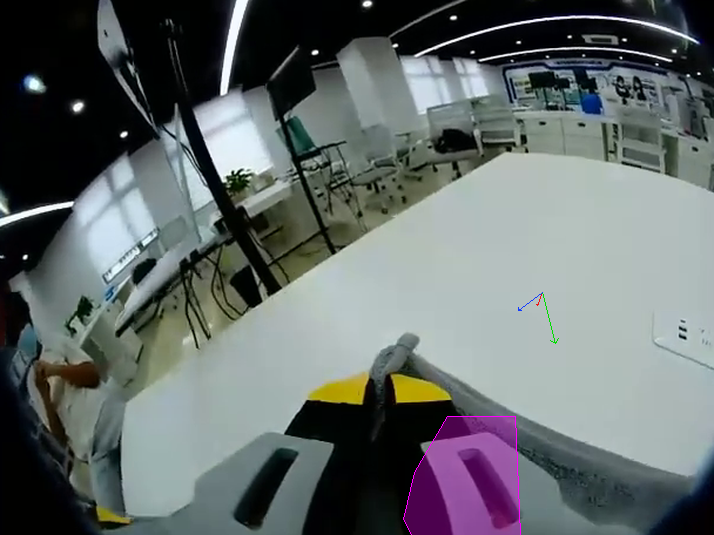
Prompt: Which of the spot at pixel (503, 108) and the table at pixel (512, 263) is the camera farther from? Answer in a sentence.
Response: It's the spot at pixel (503, 108).

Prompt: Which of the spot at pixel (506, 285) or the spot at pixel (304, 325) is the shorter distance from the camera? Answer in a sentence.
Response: The spot at pixel (506, 285) is closer to the camera.

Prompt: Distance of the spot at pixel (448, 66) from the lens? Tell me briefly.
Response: Close to 412.0cm.

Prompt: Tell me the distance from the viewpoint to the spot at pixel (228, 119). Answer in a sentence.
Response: I'd estimate 336.1cm.

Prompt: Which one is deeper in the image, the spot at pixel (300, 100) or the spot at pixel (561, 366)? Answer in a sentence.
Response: The spot at pixel (300, 100) is further away.

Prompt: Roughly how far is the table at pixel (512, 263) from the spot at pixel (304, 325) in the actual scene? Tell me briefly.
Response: Around 26.0cm, point to point.

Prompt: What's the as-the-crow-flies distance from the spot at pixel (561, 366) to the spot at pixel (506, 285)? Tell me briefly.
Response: Roughly 11.1cm in a straight line.

